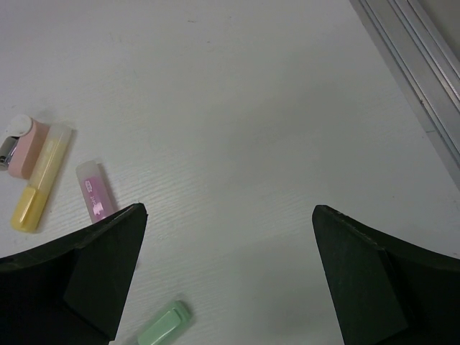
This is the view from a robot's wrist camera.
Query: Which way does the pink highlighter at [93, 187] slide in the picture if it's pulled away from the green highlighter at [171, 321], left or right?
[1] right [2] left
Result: [2] left
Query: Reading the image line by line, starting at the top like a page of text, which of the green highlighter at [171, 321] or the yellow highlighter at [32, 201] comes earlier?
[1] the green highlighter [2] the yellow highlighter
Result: [2] the yellow highlighter
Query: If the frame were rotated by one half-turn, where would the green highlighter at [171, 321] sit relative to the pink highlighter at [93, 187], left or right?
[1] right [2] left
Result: [2] left
